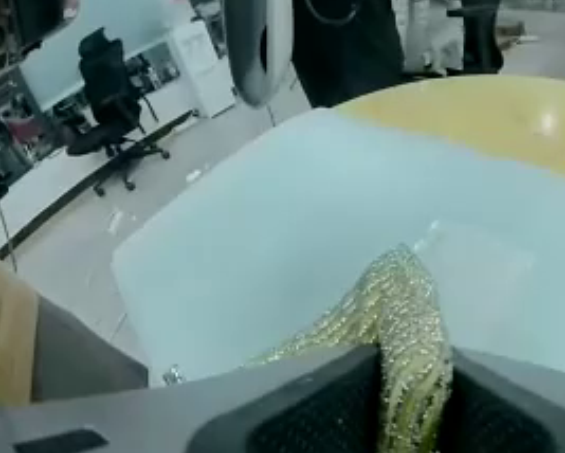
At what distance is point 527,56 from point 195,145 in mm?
3060

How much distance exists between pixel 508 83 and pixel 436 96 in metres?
0.118

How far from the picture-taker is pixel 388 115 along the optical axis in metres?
0.412

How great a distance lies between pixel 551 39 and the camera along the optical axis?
2095mm

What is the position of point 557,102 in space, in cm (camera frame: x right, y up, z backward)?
(34.2, 16.0, -28.1)

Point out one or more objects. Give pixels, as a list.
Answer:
- pale blue flat board (371, 238)
- yellow-green cloth (386, 365)

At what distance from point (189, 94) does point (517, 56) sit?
3.190 metres

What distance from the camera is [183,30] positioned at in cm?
267.7

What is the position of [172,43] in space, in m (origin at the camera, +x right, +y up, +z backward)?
(-1.094, 1.585, -2.744)

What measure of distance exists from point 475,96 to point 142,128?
3.242 meters

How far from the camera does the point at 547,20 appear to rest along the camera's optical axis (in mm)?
2057

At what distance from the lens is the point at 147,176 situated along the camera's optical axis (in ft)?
8.647

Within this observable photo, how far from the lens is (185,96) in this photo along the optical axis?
3.223m

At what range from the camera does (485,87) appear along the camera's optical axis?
37.3 centimetres

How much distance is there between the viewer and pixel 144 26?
3.054m
